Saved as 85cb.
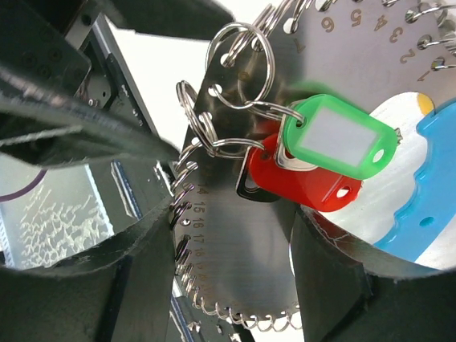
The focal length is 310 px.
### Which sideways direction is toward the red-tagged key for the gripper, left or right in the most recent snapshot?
right

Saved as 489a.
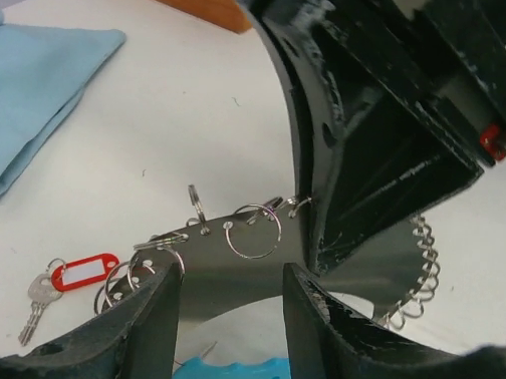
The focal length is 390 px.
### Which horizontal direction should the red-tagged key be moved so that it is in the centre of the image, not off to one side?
right

